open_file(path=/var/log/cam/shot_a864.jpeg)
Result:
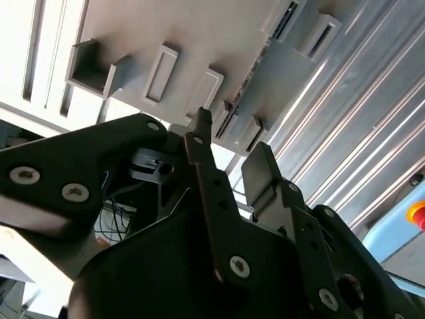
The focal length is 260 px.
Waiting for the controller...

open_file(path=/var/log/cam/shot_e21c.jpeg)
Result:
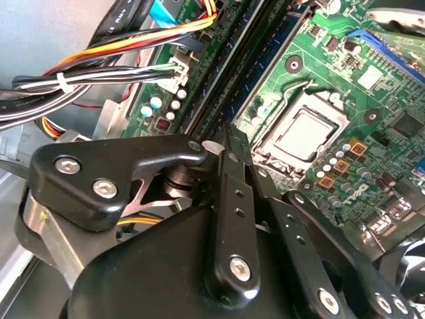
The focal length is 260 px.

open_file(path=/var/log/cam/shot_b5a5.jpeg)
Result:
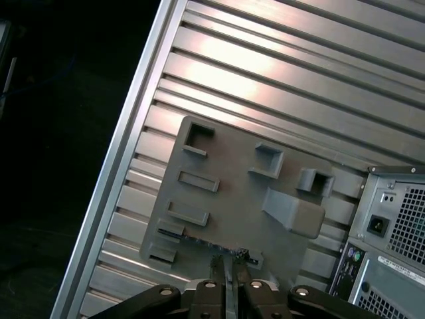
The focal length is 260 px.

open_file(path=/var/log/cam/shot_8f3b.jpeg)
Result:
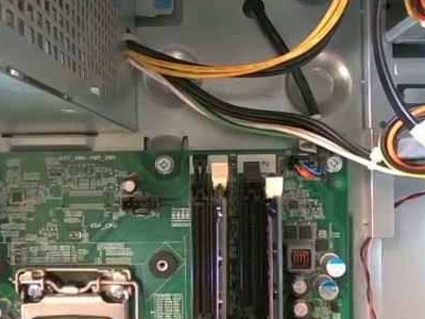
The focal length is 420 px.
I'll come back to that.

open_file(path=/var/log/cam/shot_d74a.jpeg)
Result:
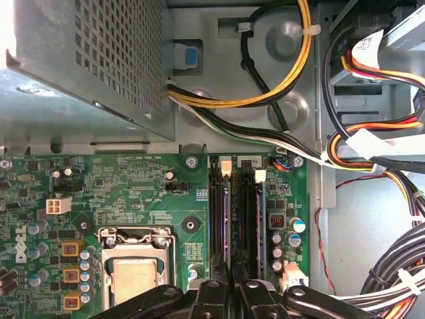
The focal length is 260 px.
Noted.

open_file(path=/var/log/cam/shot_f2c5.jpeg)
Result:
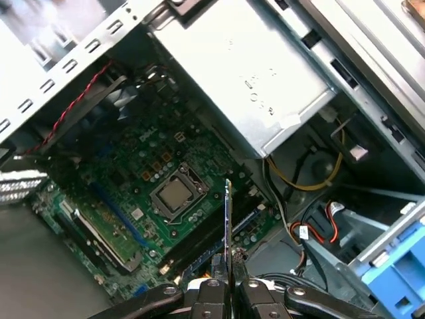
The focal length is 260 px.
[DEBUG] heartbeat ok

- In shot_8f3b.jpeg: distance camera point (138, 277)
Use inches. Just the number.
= 7.1
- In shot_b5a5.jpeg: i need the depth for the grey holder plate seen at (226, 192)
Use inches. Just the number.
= 14.2
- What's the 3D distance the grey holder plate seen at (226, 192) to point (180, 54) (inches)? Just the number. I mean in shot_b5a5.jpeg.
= 8.1
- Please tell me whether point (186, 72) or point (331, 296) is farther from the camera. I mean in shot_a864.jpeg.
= point (186, 72)
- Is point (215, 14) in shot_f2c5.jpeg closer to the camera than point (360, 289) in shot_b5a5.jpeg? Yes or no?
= Yes.
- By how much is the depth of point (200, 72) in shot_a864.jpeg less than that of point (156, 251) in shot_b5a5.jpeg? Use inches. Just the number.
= 3.4
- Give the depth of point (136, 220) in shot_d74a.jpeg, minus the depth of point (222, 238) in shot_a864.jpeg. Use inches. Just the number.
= 4.3
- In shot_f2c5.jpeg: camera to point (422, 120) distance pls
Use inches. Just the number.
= 14.1
